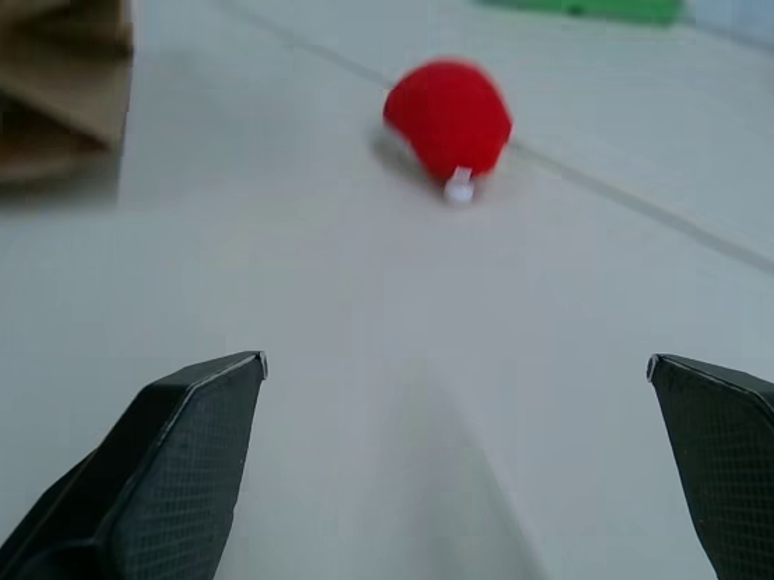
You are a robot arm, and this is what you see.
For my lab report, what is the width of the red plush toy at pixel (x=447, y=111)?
I'd estimate 5 centimetres.
